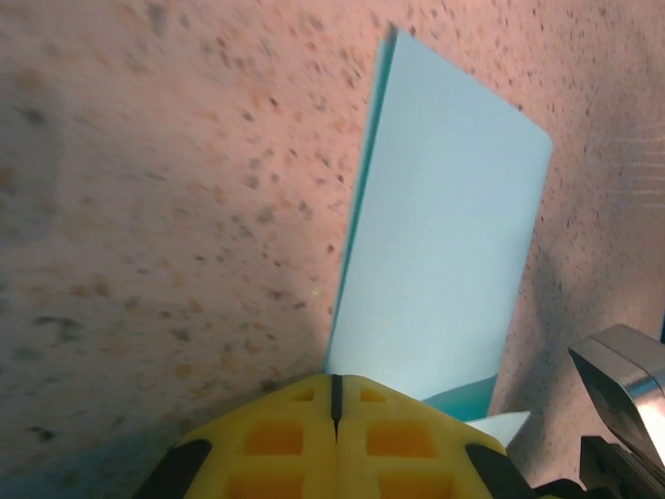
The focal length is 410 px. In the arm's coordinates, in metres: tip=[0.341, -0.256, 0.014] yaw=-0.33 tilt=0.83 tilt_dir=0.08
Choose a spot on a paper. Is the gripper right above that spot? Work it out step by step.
Paper: pixel (451, 177)
Going straight down, the gripper lands at: (325, 390)
Gap right in the image ≈ 0.050 m
Gap up in the image ≈ 0.050 m
Image right, in the arm's axes = (cos(yaw), sin(yaw)) = (cos(-0.33), sin(-0.33)) = (0.946, -0.324)
Image up, in the arm's axes = (-sin(yaw), cos(yaw)) = (0.324, 0.946)
Move = gap right * image right + gap up * image up = 0.050 * (0.946, -0.324) + 0.050 * (0.324, 0.946) = (0.064, 0.031) m
Goal = tip + move = (0.341, -0.256) + (0.064, 0.031) = (0.405, -0.225) m
Distance to move = sqrt(0.064^2 + 0.031^2) = 0.071 m
Lined up (within 0.02 m)? 0.071 >= 0.02, so no
